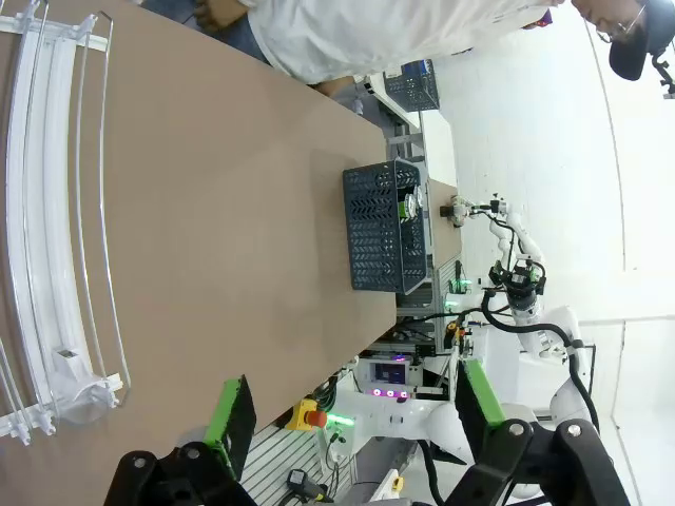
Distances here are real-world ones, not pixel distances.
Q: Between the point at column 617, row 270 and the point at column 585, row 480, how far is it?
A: about 4.70 m
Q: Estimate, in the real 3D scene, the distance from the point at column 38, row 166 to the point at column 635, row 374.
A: about 5.17 m
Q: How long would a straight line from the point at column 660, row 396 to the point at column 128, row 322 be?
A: about 5.29 m
